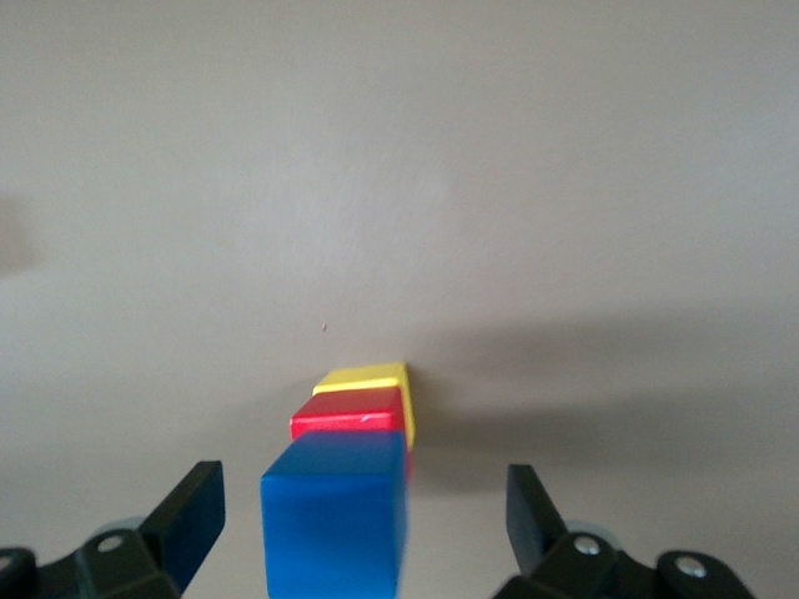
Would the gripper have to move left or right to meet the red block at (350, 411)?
left

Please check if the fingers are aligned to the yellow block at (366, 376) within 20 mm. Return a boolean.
true

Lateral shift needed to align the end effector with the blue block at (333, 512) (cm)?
left 1.3

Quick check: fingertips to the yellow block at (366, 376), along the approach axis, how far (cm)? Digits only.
12.3

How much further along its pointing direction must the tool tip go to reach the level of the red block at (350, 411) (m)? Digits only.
0.059

